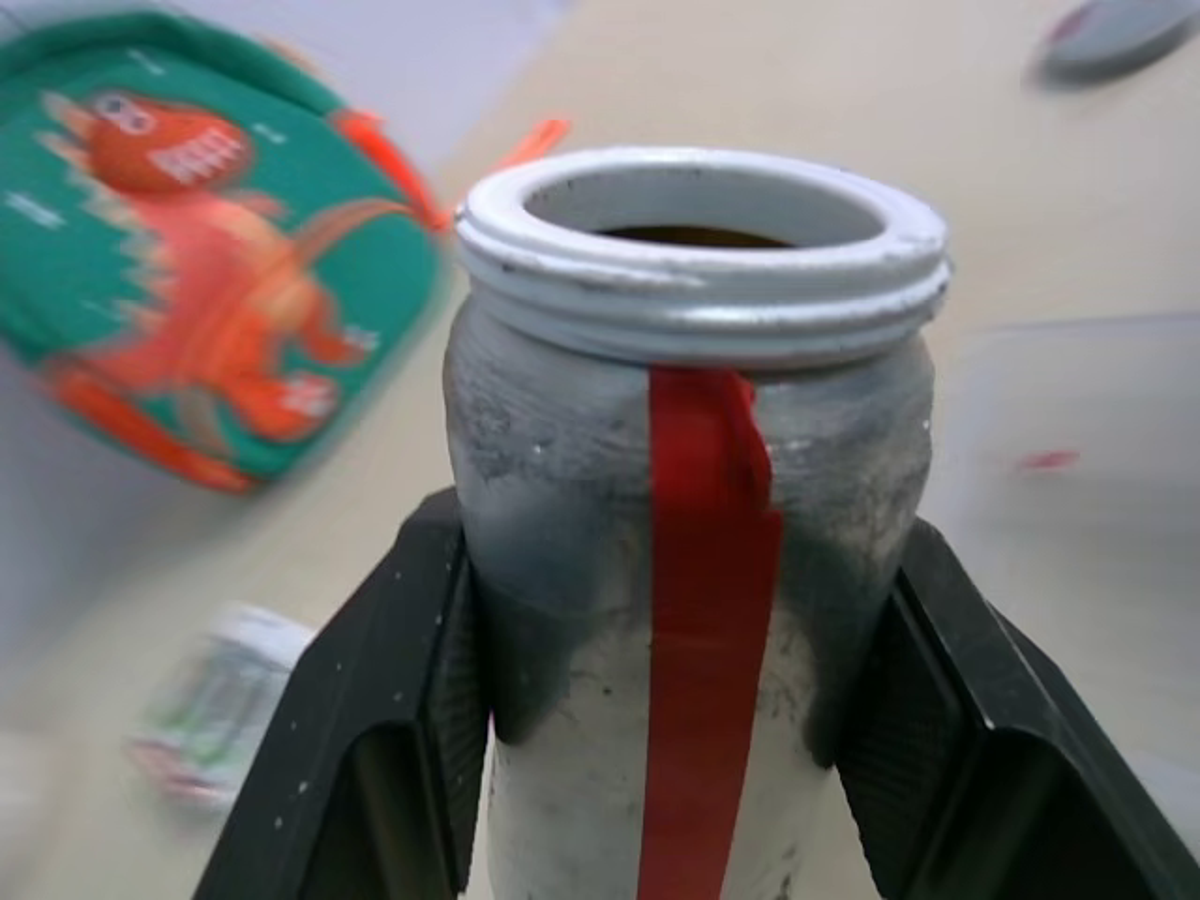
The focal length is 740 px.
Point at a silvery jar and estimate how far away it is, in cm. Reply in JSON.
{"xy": [694, 542], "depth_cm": 5.7}
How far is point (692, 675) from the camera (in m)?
0.06
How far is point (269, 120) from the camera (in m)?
0.45
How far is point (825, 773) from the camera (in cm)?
8.0
